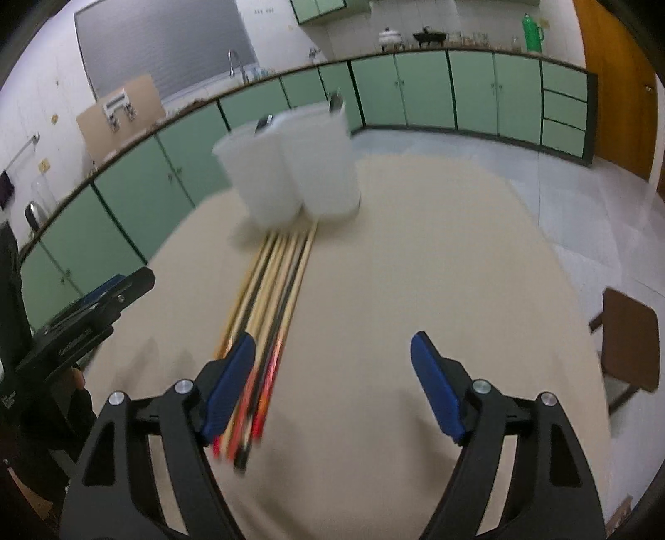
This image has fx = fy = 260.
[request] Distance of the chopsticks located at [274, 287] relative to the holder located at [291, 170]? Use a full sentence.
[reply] The estimated distance from the chopsticks located at [274, 287] to the holder located at [291, 170] is 13 centimetres.
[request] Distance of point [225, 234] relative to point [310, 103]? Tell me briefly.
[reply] The estimated distance from point [225, 234] to point [310, 103] is 181 centimetres.
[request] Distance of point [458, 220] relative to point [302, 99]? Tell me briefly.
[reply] The estimated distance from point [458, 220] to point [302, 99] is 186 centimetres.
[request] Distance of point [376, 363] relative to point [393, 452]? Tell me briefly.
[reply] The estimated distance from point [376, 363] to point [393, 452] is 6 centimetres.
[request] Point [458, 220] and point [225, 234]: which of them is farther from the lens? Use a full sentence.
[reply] Of point [458, 220] and point [225, 234], the one farther from the camera is point [225, 234].
